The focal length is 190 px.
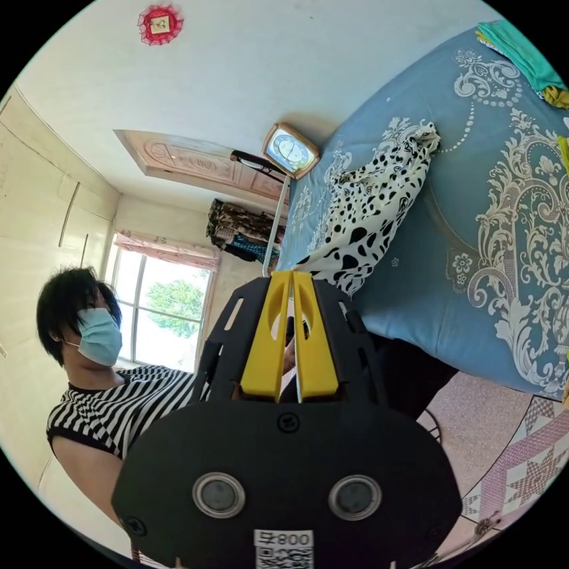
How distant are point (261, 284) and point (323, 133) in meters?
1.064

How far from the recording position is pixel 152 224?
8.182 ft

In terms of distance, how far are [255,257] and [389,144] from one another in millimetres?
2293

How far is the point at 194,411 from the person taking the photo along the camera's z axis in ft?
0.152

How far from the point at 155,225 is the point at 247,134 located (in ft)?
7.978

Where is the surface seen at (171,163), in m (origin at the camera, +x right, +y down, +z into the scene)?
(-1.152, -1.203, 1.459)

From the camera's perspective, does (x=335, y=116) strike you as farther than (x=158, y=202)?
No

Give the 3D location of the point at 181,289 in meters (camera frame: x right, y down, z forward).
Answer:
(-1.745, 0.096, 2.935)

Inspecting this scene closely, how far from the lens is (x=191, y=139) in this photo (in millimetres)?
1023

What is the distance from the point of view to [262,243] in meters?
2.266

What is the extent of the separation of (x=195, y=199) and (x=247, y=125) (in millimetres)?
1741

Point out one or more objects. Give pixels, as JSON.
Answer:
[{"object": "polka dot short sleeve", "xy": [374, 208]}, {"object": "bed", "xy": [502, 232]}, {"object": "window", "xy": [159, 315]}]

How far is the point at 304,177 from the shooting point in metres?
1.028

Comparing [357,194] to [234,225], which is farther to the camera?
[234,225]

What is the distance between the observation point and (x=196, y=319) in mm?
3064

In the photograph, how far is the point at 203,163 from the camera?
1.422 m

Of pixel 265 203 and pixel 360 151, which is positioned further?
pixel 265 203

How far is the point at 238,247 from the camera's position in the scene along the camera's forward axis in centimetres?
244.8
